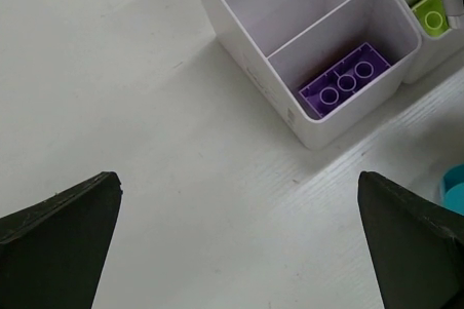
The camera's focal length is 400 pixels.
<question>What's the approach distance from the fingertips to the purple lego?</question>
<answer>0.125 m.</answer>
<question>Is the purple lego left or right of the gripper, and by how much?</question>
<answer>0.061 m right.</answer>
